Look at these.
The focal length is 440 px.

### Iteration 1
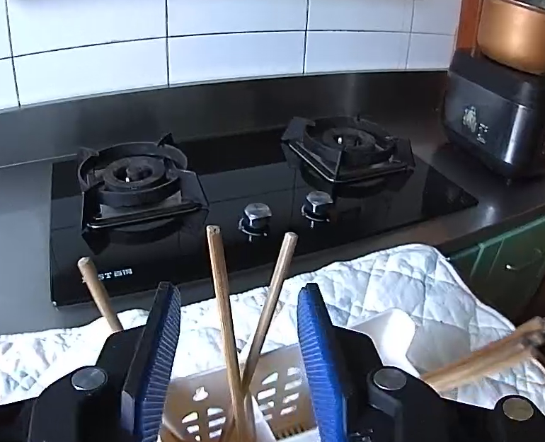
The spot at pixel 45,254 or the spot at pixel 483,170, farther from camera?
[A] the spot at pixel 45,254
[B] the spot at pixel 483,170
[B] the spot at pixel 483,170
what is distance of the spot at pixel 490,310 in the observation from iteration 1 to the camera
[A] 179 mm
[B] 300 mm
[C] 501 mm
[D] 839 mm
[C] 501 mm

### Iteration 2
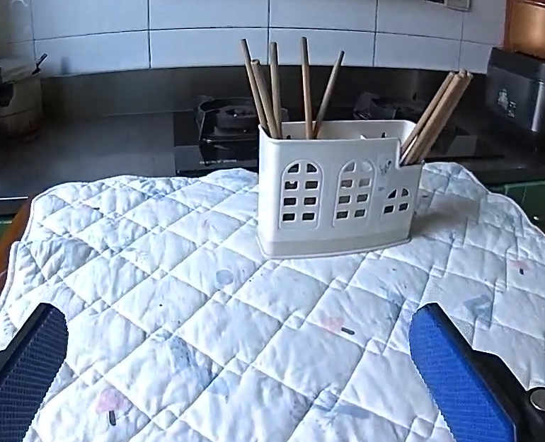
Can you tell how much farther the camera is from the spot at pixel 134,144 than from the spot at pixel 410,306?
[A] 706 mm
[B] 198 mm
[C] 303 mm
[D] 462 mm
[D] 462 mm
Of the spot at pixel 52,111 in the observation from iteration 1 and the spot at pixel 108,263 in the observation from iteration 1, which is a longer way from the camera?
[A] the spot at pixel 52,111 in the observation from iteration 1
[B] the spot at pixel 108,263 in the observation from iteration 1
[A] the spot at pixel 52,111 in the observation from iteration 1
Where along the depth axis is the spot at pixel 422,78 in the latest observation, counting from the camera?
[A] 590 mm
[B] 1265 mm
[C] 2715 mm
[B] 1265 mm
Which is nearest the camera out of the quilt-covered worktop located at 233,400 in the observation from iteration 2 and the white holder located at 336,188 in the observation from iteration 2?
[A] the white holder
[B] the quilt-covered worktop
[B] the quilt-covered worktop
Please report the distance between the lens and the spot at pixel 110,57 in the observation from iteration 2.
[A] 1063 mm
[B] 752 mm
[A] 1063 mm
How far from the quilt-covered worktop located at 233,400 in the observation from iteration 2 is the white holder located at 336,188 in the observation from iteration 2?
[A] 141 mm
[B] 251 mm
[B] 251 mm
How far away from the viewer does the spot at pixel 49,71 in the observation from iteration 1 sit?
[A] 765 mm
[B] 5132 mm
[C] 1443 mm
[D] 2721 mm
[A] 765 mm
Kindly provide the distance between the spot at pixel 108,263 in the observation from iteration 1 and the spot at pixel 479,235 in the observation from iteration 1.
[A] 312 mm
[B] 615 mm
[B] 615 mm
